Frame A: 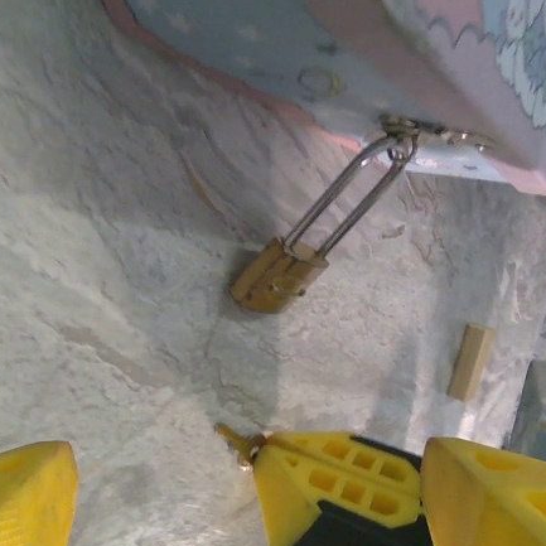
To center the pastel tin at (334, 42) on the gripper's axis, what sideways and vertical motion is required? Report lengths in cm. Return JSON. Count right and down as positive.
{"right_cm": 1.8, "down_cm": -7.1}

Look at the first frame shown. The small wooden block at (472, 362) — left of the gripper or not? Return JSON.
{"result": false}

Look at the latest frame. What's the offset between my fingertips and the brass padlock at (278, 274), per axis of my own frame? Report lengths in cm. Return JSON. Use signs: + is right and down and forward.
{"right_cm": 1.3, "down_cm": 0.0, "forward_cm": 8.2}

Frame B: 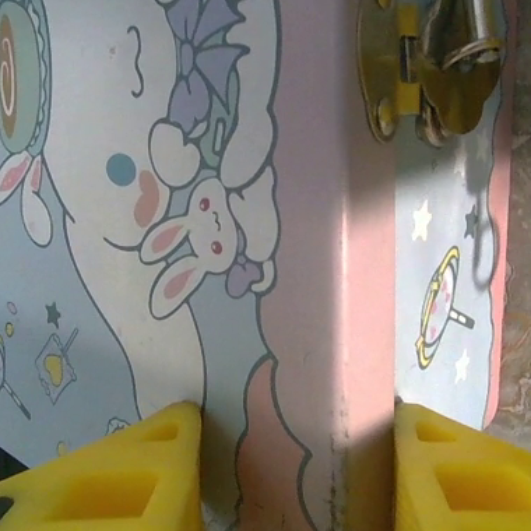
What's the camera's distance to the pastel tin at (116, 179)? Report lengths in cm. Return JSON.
{"result_cm": 9.8}

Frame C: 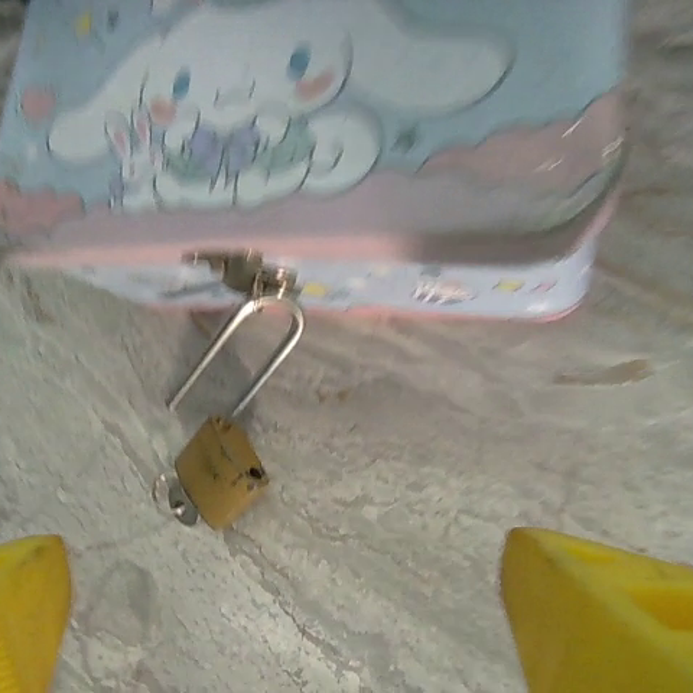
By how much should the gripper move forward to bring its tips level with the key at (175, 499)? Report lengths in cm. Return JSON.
{"result_cm": 9.6}

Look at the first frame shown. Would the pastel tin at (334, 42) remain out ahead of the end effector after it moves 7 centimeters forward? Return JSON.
{"result": false}

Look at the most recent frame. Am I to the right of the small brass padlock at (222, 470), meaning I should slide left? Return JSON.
{"result": true}

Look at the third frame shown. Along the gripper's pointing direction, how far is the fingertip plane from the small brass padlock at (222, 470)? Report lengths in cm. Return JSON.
{"result_cm": 8.2}

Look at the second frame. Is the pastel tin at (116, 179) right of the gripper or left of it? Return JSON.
{"result": "left"}

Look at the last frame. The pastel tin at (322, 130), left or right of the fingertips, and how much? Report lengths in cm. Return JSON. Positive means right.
{"right_cm": 0.8}

